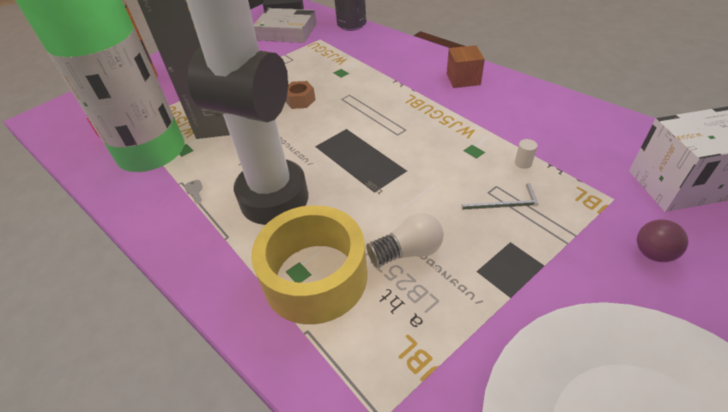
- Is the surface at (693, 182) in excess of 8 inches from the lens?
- Yes.
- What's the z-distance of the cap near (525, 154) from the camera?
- About 19.7 inches.
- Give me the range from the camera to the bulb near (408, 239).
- 16.2 inches from the camera.
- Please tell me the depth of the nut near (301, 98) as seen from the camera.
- Around 24.2 inches.
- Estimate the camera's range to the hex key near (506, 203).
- I'd say 18.6 inches.
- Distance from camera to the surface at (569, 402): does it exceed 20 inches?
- No.
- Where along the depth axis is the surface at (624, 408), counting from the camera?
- Roughly 13.0 inches.
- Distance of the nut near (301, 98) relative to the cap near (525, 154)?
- It comes to 12.0 inches.
